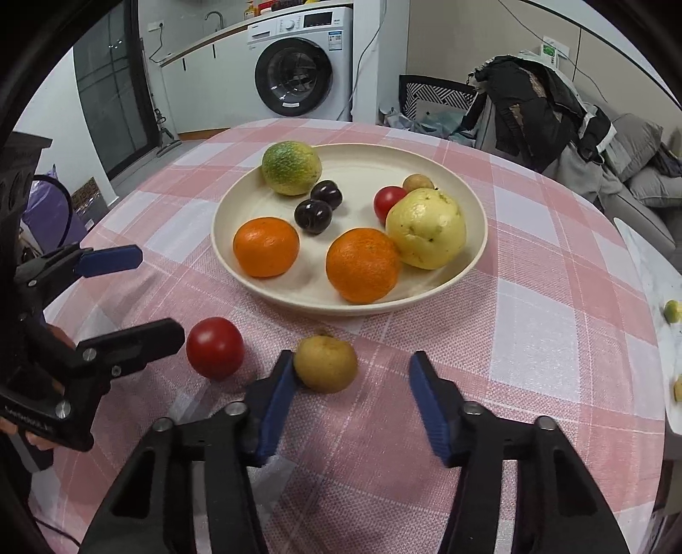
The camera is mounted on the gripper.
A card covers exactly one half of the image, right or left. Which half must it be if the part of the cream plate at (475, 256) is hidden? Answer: Right.
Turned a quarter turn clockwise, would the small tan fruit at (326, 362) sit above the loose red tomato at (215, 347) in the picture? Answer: No.
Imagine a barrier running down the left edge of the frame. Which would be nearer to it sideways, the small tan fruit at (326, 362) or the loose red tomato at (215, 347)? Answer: The loose red tomato.
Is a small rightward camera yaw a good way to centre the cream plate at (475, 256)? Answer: Yes.
